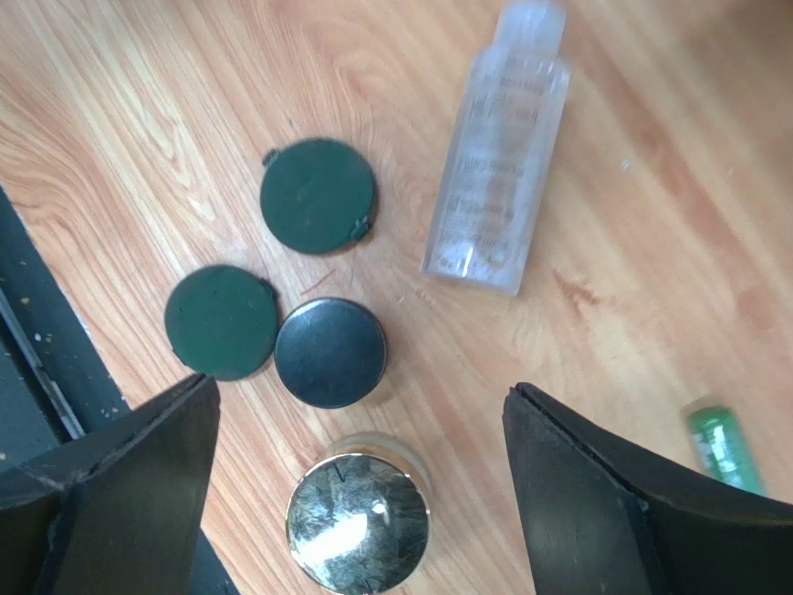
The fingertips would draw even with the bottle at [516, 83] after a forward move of 13 cm.
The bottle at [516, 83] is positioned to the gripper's right.
